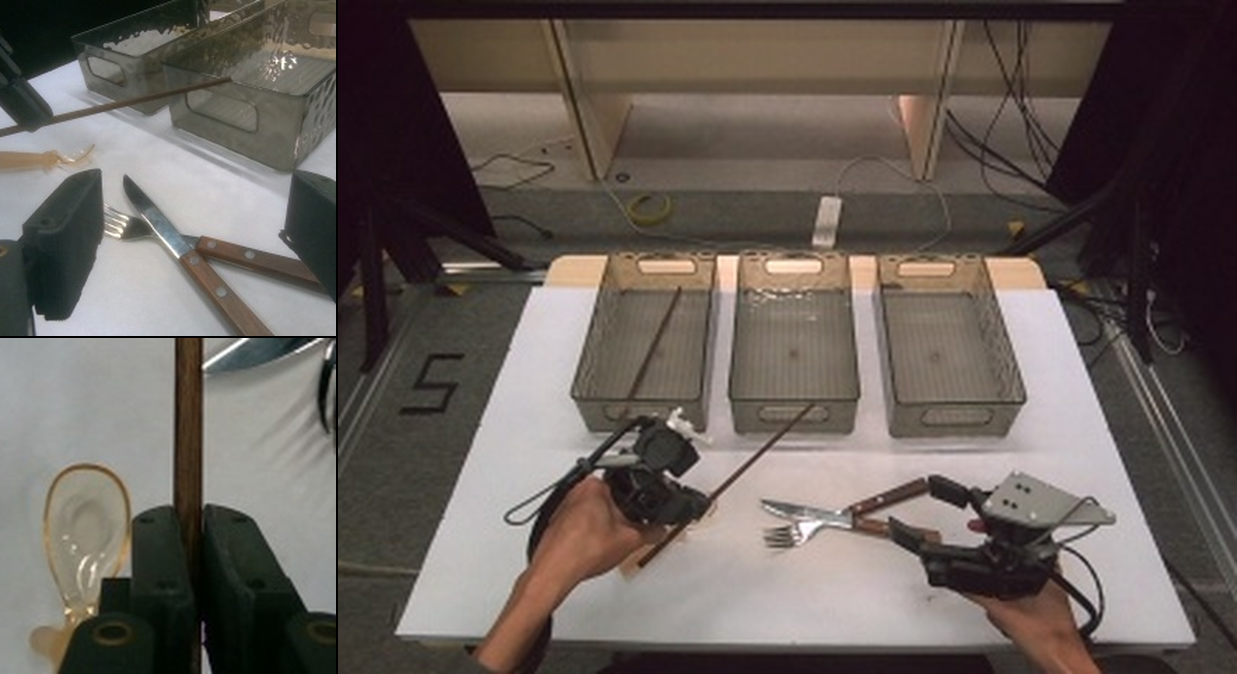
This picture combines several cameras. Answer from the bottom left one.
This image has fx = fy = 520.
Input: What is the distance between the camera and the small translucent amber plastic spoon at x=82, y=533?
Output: About 17.0 centimetres from the camera.
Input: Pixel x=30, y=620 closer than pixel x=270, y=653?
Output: No.
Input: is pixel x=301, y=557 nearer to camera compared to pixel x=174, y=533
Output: No.
